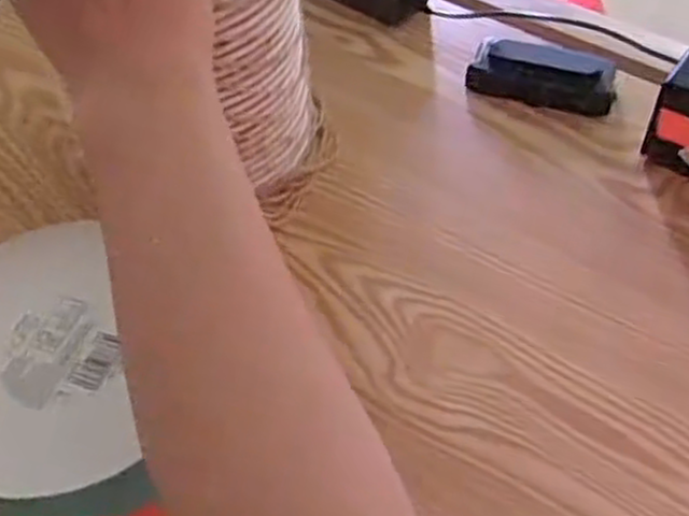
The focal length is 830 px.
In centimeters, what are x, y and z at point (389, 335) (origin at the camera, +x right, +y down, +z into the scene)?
(2.7, 4.6, 49.7)

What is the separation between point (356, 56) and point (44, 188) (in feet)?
0.840

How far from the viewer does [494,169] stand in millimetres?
588

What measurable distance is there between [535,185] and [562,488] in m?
0.219

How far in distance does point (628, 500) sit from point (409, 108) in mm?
316

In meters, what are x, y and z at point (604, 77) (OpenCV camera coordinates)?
(0.190, -0.132, 0.597)

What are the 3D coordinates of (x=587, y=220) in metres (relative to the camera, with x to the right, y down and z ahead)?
(0.164, -0.025, 0.556)

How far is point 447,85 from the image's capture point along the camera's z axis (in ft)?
2.081

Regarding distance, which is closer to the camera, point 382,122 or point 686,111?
point 686,111

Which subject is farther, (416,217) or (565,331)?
(416,217)

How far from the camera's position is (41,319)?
36.2 centimetres

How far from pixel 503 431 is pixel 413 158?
21.6cm

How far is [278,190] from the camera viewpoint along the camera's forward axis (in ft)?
1.872

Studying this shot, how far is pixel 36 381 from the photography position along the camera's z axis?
0.344m

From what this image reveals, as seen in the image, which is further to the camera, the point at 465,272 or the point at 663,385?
the point at 465,272

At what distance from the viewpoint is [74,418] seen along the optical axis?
0.332 m

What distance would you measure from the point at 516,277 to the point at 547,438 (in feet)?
0.364

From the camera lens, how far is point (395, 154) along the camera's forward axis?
59.4 centimetres

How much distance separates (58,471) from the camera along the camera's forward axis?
12.30 inches

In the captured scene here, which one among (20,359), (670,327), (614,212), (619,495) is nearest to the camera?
(20,359)

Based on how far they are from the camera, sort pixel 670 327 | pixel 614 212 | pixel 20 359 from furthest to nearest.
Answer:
1. pixel 614 212
2. pixel 670 327
3. pixel 20 359

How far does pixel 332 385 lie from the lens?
0.282 m

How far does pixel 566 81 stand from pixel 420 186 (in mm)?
141
